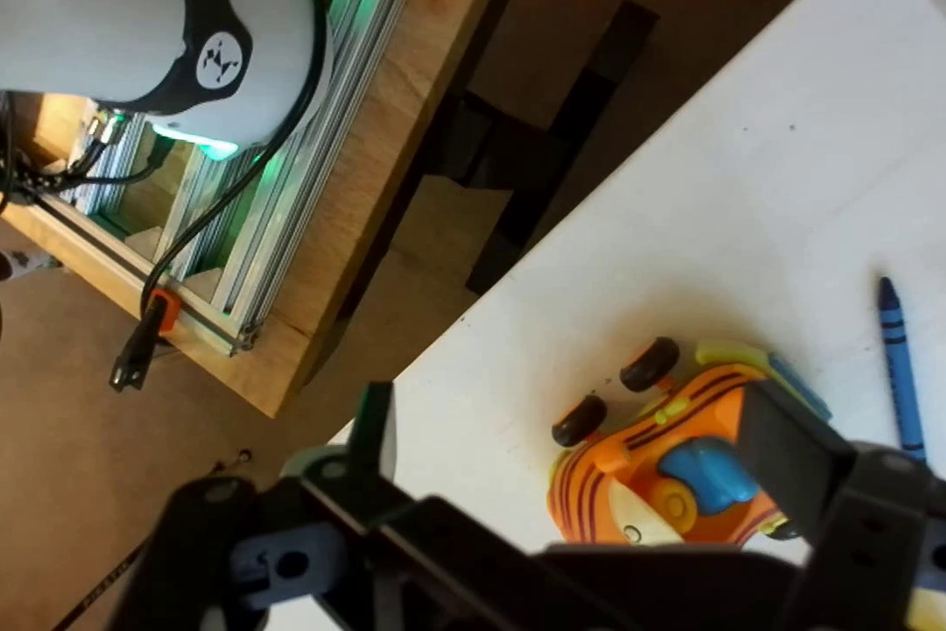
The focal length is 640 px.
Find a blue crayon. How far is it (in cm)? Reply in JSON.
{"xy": [902, 372], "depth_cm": 25.8}
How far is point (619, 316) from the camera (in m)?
0.296
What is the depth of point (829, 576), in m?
0.080
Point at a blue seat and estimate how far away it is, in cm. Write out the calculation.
Pixel: (708, 475)
Edge pixels: (686, 442), (727, 508)
Span in pixels = √((727 - 686)² + (508 - 442)²) = 78 px
Actual span ≈ 3.0 cm
Distance from the camera = focal length · actual span / span in pixels = 640 · 3.0 / 78 = 24.6 cm
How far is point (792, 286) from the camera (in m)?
0.269
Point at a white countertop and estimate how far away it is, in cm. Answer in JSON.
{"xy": [780, 202], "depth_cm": 26.4}
